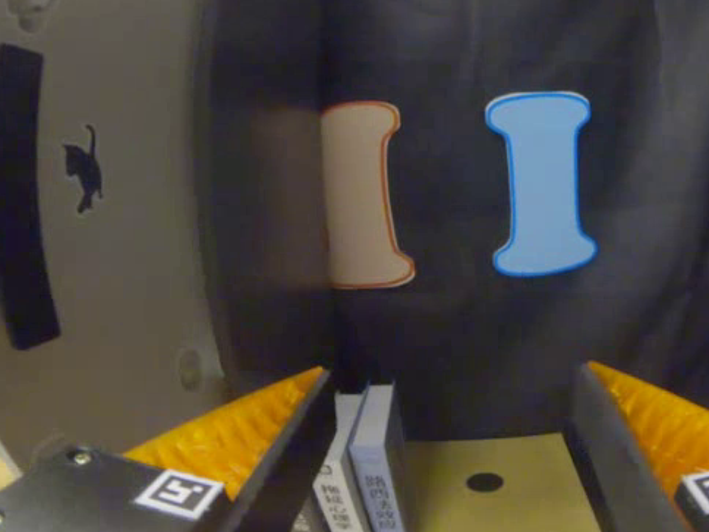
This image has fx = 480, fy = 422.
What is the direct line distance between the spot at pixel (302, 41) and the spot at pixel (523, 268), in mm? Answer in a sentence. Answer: A string stretched from the spot at pixel (302, 41) to the spot at pixel (523, 268) would measure 503 mm.
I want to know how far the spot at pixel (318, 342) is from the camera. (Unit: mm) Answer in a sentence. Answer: The estimated depth of the spot at pixel (318, 342) from the camera is 654 mm.
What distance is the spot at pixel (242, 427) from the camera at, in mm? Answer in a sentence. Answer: Along the camera's viewing axis, the spot at pixel (242, 427) is 125 mm out.
